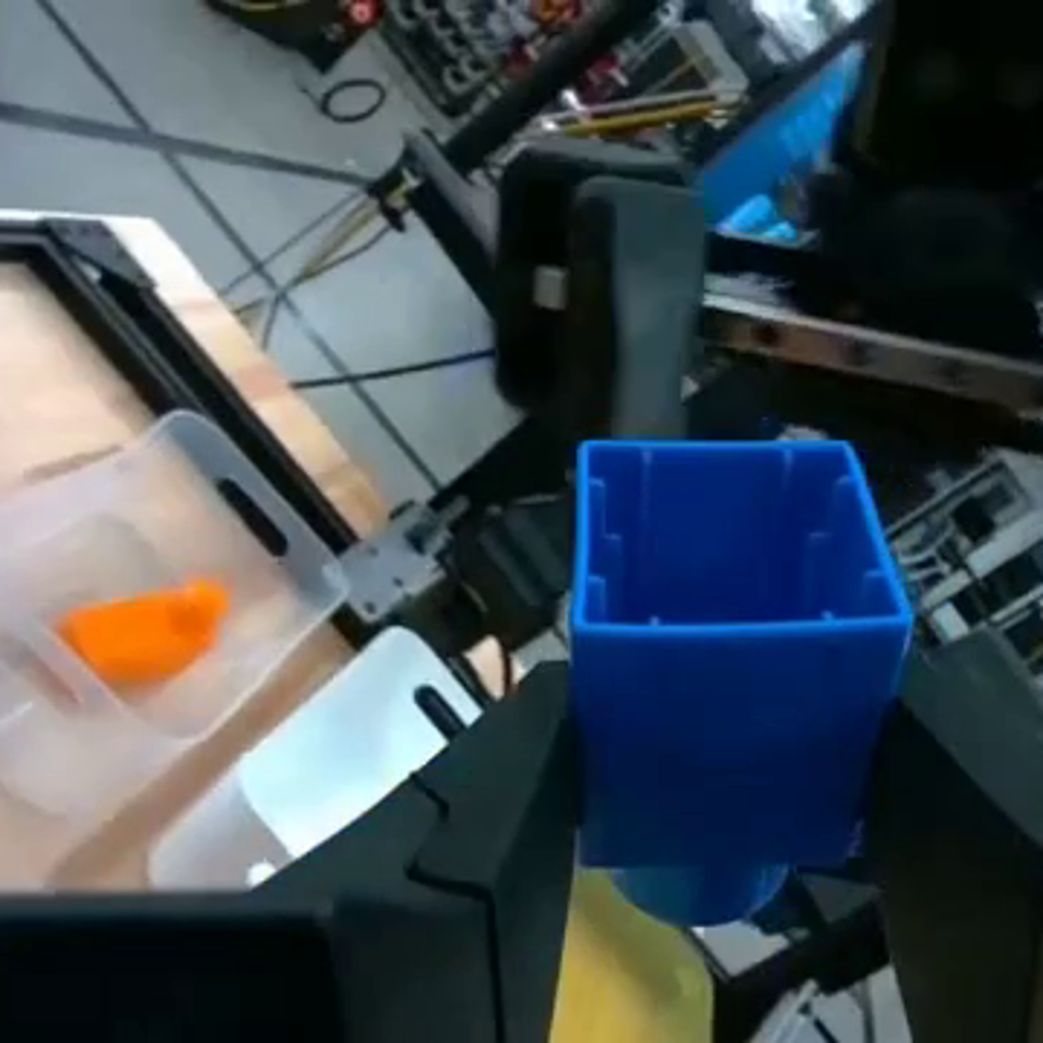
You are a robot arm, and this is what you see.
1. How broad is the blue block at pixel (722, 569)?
3.0 centimeters
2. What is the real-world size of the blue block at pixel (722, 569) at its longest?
5.0 centimeters
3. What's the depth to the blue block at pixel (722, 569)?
11.1 centimeters
